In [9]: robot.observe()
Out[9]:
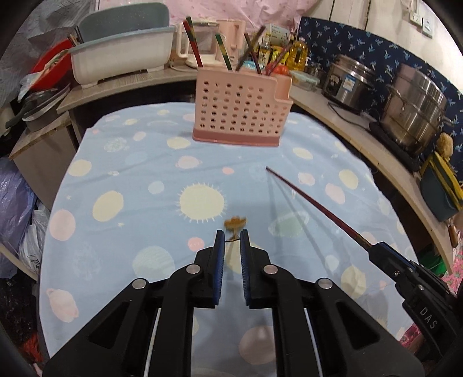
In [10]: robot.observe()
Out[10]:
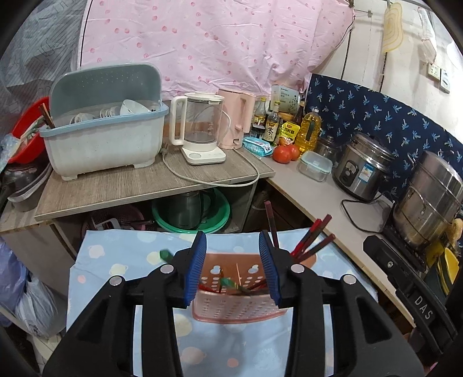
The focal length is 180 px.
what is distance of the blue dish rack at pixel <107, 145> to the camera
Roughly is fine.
The camera depth at the blue dish rack at pixel <107, 145> is 15 inches.
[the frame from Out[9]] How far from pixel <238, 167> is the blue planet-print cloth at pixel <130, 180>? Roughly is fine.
Going straight from the blue planet-print cloth at pixel <130, 180> to pixel <238, 167> covers 7 inches.
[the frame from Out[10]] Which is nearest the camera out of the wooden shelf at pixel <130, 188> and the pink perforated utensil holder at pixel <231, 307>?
Out of the wooden shelf at pixel <130, 188> and the pink perforated utensil holder at pixel <231, 307>, closest to the camera is the pink perforated utensil holder.
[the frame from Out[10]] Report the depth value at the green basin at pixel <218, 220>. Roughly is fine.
Seen from the camera, the green basin at pixel <218, 220> lies at a depth of 30 inches.
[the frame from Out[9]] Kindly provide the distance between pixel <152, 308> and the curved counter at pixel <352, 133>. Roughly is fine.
The distance from pixel <152, 308> to the curved counter at pixel <352, 133> is 25 inches.
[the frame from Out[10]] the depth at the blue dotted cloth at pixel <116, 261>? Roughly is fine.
The blue dotted cloth at pixel <116, 261> is at a depth of 12 inches.
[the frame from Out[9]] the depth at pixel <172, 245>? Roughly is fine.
Pixel <172, 245> has a depth from the camera of 8 inches.
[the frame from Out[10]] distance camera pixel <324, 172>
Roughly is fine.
The range from the camera to pixel <324, 172> is 26 inches.
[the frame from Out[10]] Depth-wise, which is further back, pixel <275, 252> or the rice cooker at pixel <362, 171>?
When pixel <275, 252> and the rice cooker at pixel <362, 171> are compared by camera distance, the farther is the rice cooker at pixel <362, 171>.
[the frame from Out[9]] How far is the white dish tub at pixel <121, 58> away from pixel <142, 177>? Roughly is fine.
The straight-line distance between the white dish tub at pixel <121, 58> and pixel <142, 177> is 20 inches.
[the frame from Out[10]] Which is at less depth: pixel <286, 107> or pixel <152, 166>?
Checking pixel <286, 107> against pixel <152, 166>, the one with less depth is pixel <152, 166>.
